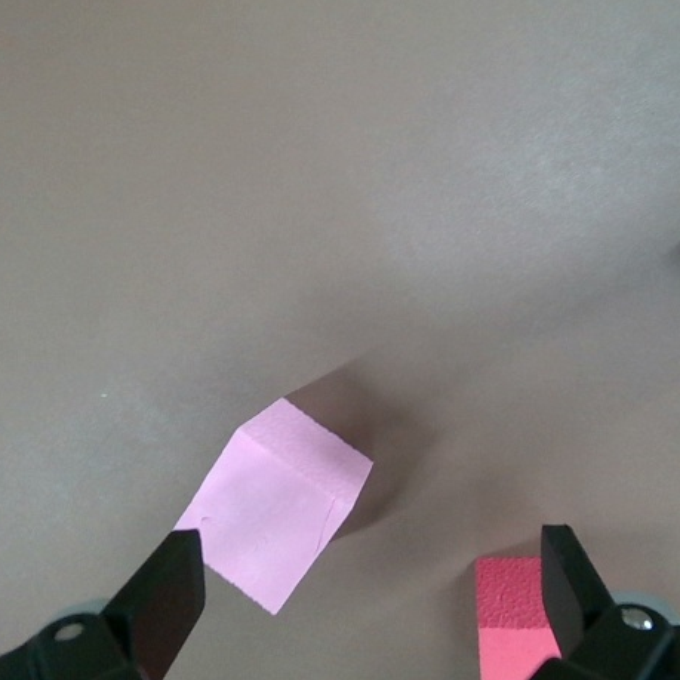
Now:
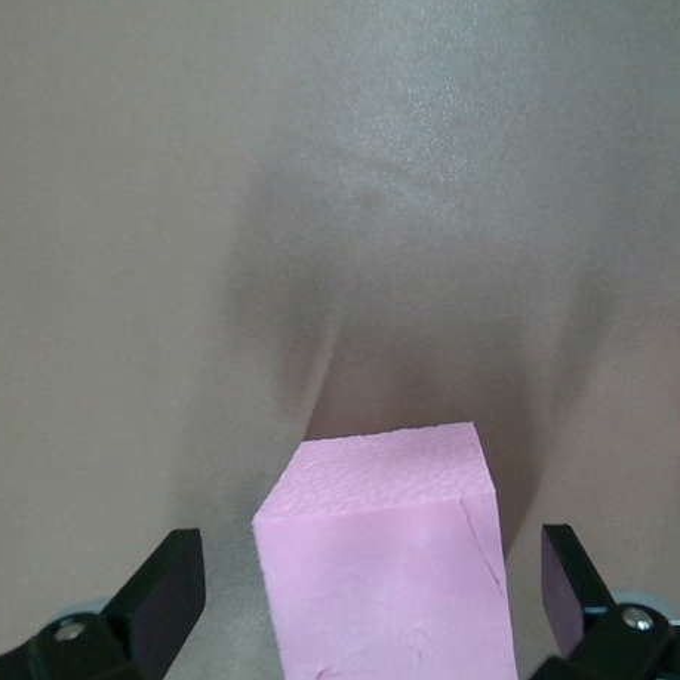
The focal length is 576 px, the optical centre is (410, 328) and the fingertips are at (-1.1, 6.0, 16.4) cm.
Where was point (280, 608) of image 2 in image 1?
[215, 474]
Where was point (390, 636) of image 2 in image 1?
[250, 529]
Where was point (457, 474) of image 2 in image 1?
[342, 485]
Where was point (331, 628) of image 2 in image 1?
[228, 503]
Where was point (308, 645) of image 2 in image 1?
[211, 501]
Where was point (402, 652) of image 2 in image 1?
[249, 541]
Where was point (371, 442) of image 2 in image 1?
[316, 429]
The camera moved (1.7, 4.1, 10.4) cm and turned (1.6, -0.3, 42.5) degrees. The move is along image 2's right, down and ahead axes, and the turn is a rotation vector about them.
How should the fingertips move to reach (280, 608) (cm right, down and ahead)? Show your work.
Same point in image 1: (215, 474)
Lens distortion: small
With the camera's turn undone = (215, 474) rotated by (-1.6, 0.3, -42.5) degrees = (373, 583)
Parallax in x = 373 − 280 = 93 px
Pixels from centre = 373 − 410 = -37 px
Depth = (focal length × move right − pixels from centre × move ahead) / parallax = (576 × 1.7 − (-37) × 10.4) / 93 = (979.2 − (-384.8)) / 93 = 1364 / 93 = 14.7 cm
Right of the camera = (x − centre x) × depth / focal length = (280 − 410) × 14.7 / 576 = -3.3 cm
Down from the camera = (y − centre y) × depth / focal length = (608 − 328) × 14.7 / 576 = 7.1 cm
From the fingertips = (right, down, depth) − fingertips = (-3.3, 7.1, 14.7) − (-1.1, 6.0, 16.4) = (-2.2, 1.1, -1.7) cm
Would closing now pinch that exact spot? maybe
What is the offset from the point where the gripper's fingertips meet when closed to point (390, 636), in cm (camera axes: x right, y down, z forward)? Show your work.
Same point in image 1: (250, 529)
Lens distortion: small
With the camera's turn undone = (250, 529) rotated by (-1.6, 0.3, -42.5) degrees = (437, 601)
Parallax in x = 437 − 390 = 47 px
Pixels from centre = 437 − 410 = 27 px
Depth = (focal length × move right − pixels from centre × move ahead) / parallax = (576 × 1.7 − 27 × 10.4) / 47 = (979.2 − 280.8) / 47 = 698.4 / 47 = 14.9 cm
Right of the camera = (x − centre x) × depth / focal length = (390 − 410) × 14.9 / 576 = -0.5 cm
Down from the camera = (y − centre y) × depth / focal length = (636 − 328) × 14.9 / 576 = 8.0 cm
From the fingertips = (right, down, depth) − fingertips = (-0.5, 8.0, 14.9) − (-1.1, 6.0, 16.4) = (0.6, 2.0, -1.5) cm
Would closing now pinch that exact spot? no
